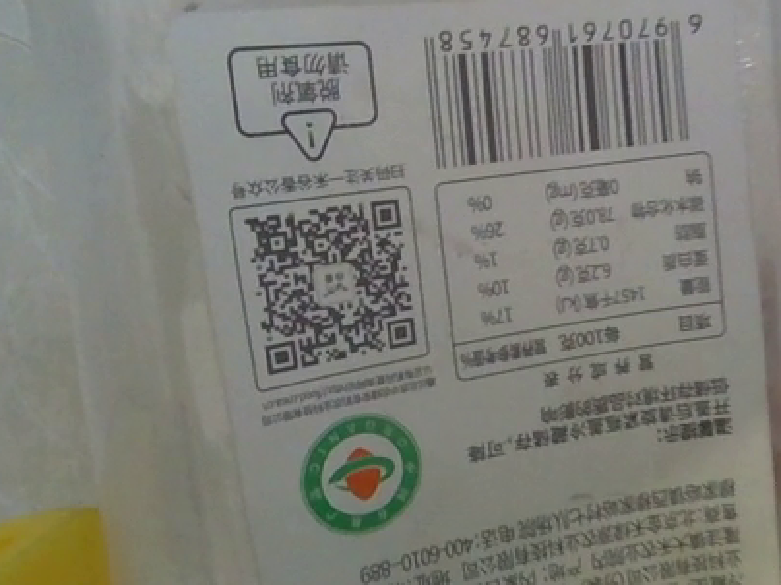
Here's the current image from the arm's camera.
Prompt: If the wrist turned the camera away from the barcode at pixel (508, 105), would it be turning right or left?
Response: left

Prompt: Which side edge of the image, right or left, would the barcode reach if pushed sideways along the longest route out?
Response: left

